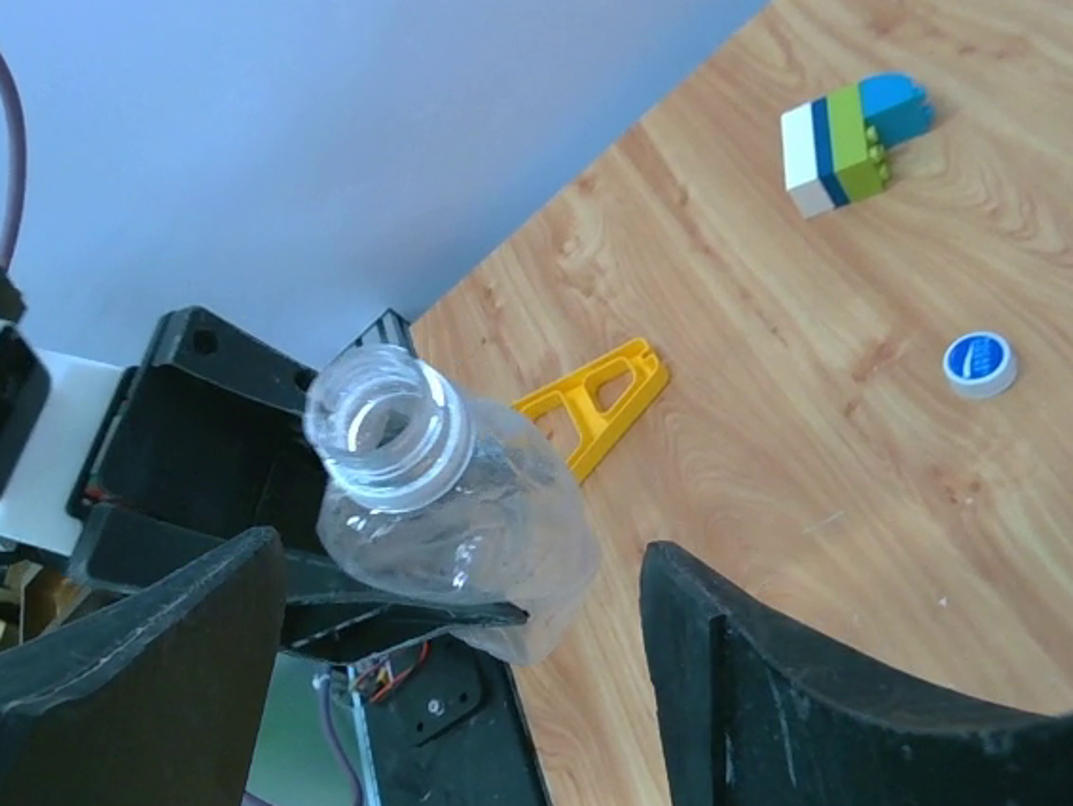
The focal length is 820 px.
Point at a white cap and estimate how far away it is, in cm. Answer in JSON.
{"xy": [977, 361], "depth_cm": 39.6}
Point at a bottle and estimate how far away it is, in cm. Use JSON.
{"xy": [452, 522], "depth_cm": 19.1}
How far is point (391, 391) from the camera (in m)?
0.16
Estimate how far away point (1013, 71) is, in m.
0.46
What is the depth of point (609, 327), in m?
0.59
